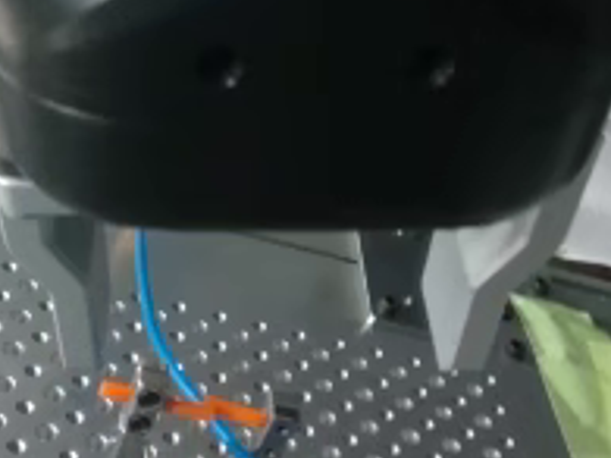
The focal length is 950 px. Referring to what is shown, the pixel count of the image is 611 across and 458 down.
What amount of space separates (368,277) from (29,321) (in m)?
0.18

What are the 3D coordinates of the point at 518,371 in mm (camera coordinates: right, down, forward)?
(107, 73, 493)

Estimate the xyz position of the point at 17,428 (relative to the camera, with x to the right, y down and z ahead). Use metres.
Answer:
(-0.110, 0.076, 0.352)

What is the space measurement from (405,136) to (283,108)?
0.01m

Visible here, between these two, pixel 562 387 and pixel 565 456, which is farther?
pixel 562 387

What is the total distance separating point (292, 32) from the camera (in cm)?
7.6

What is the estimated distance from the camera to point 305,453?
0.40 meters

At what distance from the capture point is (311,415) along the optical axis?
415mm

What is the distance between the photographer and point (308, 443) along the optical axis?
401 millimetres

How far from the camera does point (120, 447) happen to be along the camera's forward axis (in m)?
0.18

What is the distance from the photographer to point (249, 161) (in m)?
0.09

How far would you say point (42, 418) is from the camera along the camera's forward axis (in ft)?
1.18

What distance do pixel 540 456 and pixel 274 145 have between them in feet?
1.31

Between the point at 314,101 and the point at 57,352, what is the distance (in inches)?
13.02

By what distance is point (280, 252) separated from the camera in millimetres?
500
